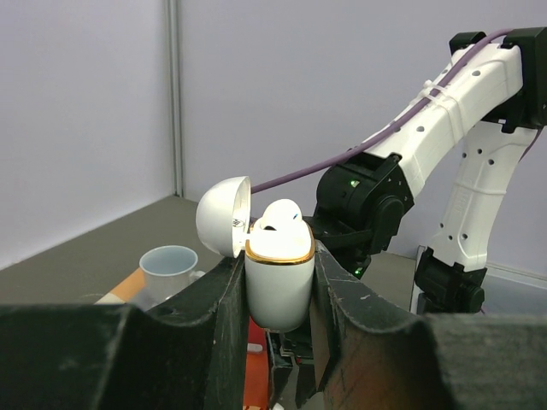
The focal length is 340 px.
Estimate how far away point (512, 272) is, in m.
0.729
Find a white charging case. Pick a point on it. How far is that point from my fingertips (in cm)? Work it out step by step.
Where the fingertips would meet: pixel (280, 248), depth ≈ 14.9 cm
White charging case: pixel (279, 256), depth ≈ 10.2 cm
Ahead = object depth - fingertip depth = 10.2 - 14.9 = -4.7 cm
Right of the fingertips ≈ 0.0 cm
Down from the fingertips ≈ -0.4 cm
Total distance = sqrt(ahead^2 + right^2 + down^2) = sqrt((-4.7)^2 + 0.0^2 + (-0.4)^2) = 4.7 cm
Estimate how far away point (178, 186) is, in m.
1.056
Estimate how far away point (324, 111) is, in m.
0.805
